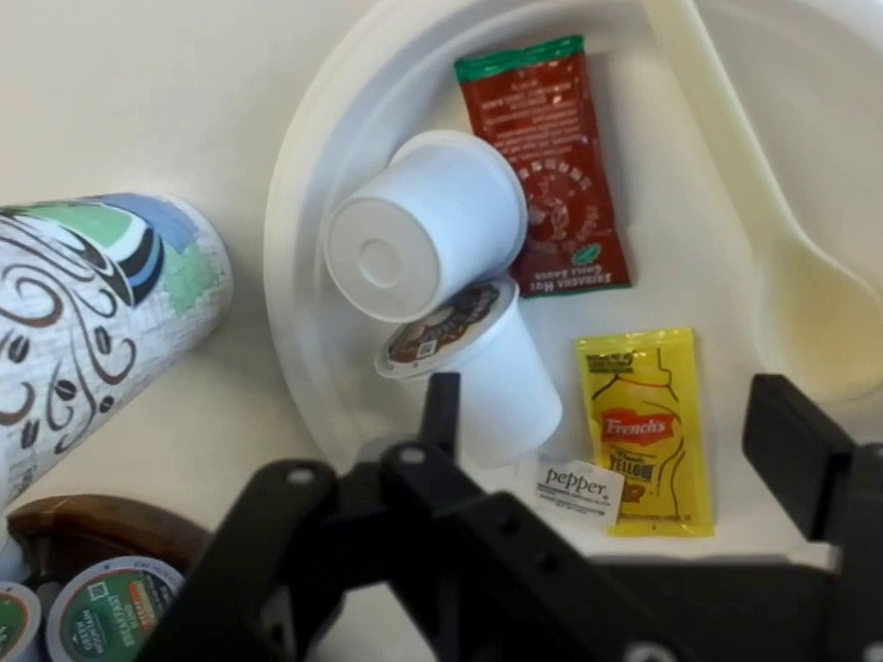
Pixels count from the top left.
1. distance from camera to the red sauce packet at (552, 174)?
20.1 centimetres.
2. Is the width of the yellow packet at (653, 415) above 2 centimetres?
Yes.
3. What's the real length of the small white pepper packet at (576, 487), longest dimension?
3.2 centimetres.
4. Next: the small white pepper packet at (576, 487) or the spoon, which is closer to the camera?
The spoon.
